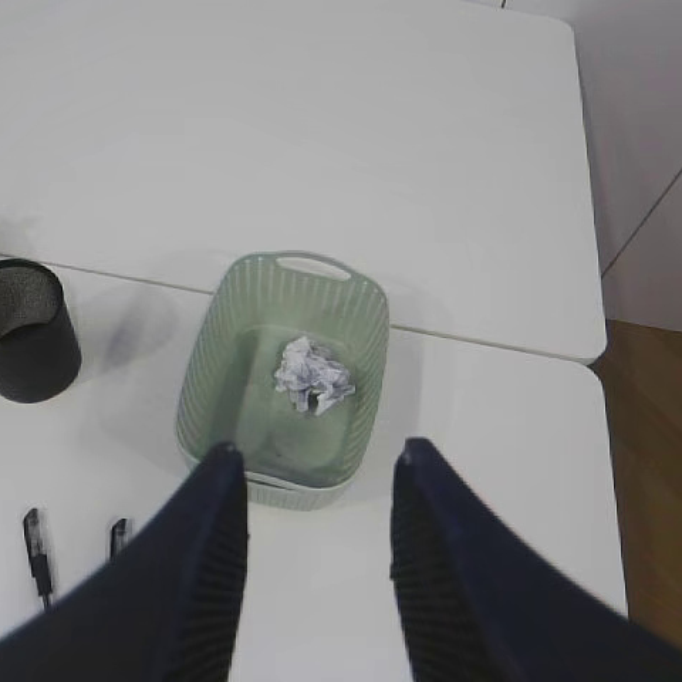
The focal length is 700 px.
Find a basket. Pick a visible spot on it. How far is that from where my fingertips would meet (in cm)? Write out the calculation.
Where the fingertips would meet: pixel (317, 460), depth ≈ 12.1 cm
Basket: pixel (205, 384), depth ≈ 59.3 cm
Forward = object depth - fingertip depth = 59.3 - 12.1 = 47.2 cm
Right of the fingertips ≈ -10.0 cm
Down from the fingertips ≈ 3.4 cm
Distance = √(forward² + right² + down²) = √(47.2² + (-10.0)² + 3.4²) = 48.4 cm
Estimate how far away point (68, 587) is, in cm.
54.0
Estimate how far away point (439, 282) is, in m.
0.746
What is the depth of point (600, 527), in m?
0.613
